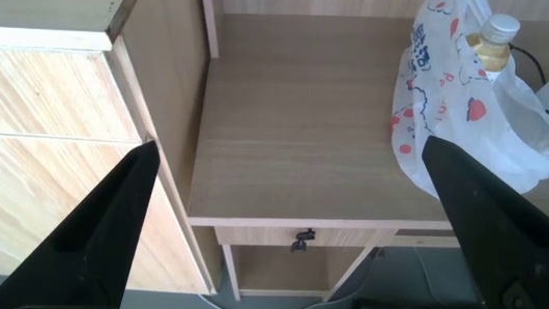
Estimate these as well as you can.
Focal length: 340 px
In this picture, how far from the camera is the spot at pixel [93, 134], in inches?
approximately 15.2 in

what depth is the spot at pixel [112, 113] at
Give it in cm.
approximately 35.5 cm

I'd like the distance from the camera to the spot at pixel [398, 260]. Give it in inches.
approximately 46.7 in

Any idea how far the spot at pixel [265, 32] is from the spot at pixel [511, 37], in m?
approximately 0.417 m

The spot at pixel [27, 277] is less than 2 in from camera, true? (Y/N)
N

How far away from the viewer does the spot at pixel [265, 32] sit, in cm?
approximately 71.1 cm

